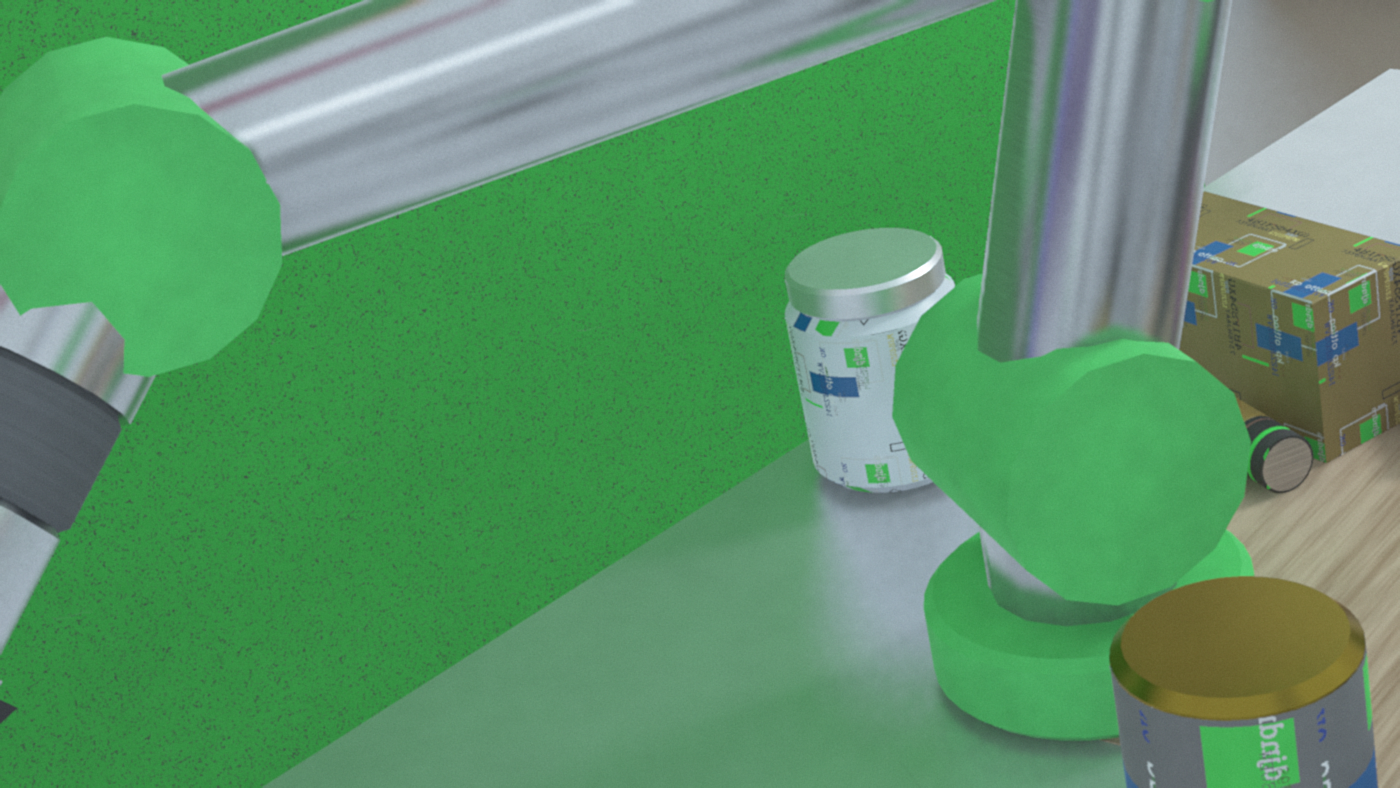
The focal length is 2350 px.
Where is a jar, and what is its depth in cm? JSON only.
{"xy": [859, 347], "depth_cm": 100.9}
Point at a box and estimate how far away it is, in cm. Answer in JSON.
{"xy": [1297, 321], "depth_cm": 97.2}
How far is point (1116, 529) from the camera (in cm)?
81.6
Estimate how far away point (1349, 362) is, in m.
0.982
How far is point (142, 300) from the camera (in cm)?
78.4
